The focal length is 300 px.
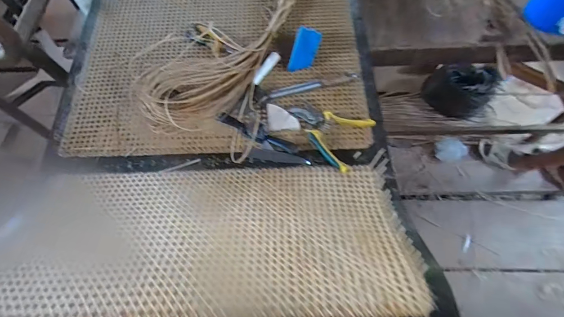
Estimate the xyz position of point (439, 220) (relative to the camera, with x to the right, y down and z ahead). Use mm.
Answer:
(687, 270, 1293)

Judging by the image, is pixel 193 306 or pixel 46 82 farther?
pixel 46 82

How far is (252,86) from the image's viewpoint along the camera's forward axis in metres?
0.682

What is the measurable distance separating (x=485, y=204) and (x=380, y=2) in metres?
0.993

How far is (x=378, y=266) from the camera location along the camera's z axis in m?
0.442

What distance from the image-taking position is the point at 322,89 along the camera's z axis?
27.45 inches

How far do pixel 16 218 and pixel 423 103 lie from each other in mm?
1597

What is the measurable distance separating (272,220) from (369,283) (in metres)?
0.185

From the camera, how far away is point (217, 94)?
65.9 centimetres

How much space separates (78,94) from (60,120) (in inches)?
2.84

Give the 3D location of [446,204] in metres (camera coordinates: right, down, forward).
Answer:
(0.723, 0.202, 1.299)

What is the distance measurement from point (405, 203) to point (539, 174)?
58.8cm

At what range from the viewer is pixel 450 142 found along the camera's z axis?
1376 mm

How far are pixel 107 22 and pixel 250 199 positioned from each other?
2.093 feet

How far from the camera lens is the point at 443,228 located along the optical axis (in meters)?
1.278

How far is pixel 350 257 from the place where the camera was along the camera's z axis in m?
0.457

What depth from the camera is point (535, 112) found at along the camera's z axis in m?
1.376

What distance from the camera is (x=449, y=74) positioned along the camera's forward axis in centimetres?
147.0

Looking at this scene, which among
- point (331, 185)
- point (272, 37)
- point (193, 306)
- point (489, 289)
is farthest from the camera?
point (489, 289)

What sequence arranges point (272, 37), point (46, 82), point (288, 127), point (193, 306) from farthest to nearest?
point (46, 82)
point (272, 37)
point (288, 127)
point (193, 306)

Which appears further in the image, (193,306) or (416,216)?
(416,216)

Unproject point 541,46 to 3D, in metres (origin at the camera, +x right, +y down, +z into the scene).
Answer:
(0.734, -0.317, 0.836)
